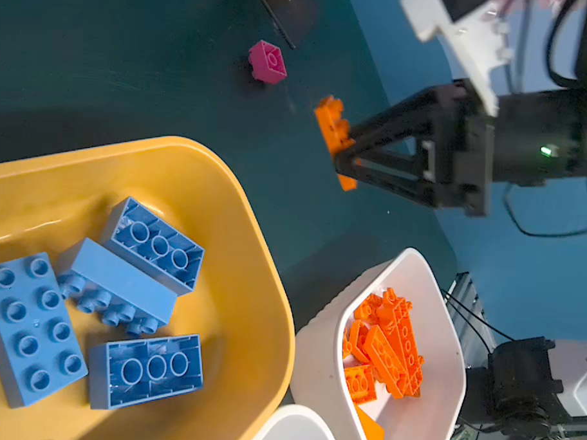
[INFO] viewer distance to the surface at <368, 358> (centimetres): 44.5
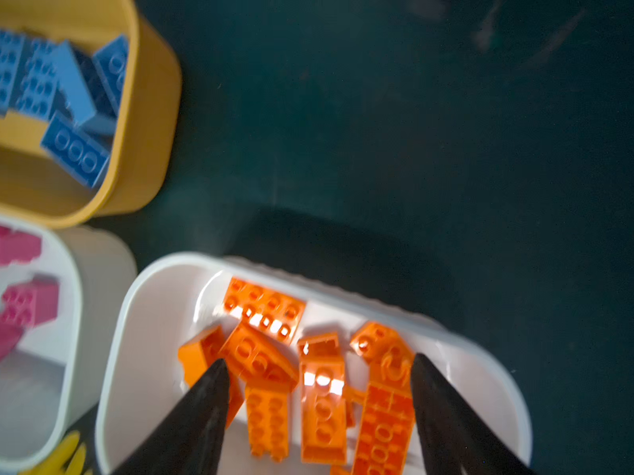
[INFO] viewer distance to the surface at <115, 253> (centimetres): 22.1
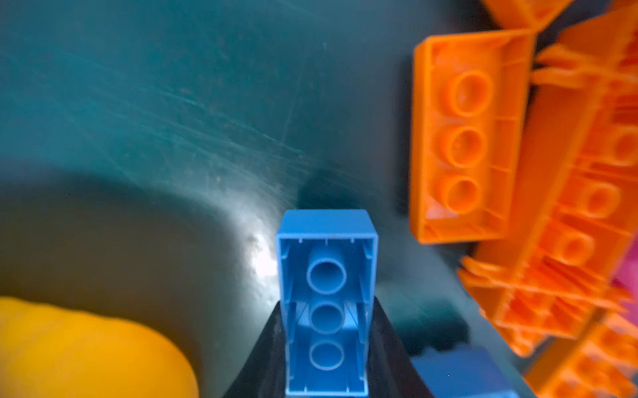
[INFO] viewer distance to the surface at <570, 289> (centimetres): 8.0
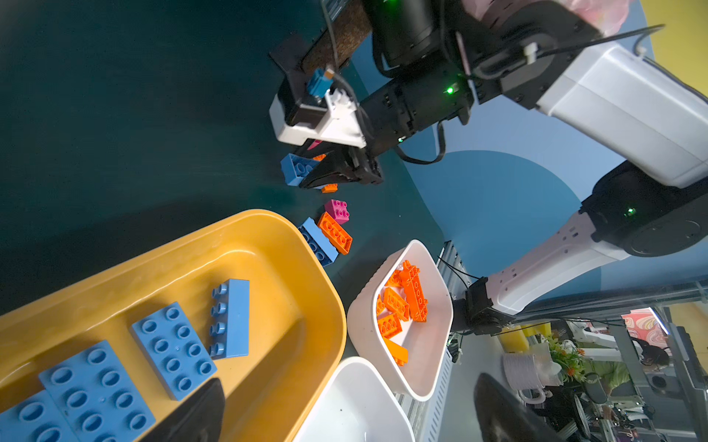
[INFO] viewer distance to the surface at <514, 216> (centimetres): 70.2
